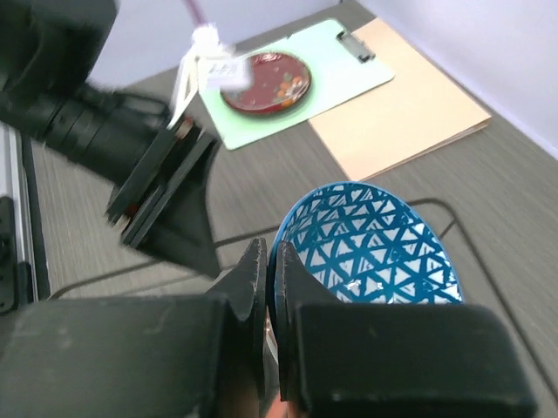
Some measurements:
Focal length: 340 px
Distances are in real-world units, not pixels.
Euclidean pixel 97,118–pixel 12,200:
0.424m
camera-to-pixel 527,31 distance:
0.443m
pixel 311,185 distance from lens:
0.495m
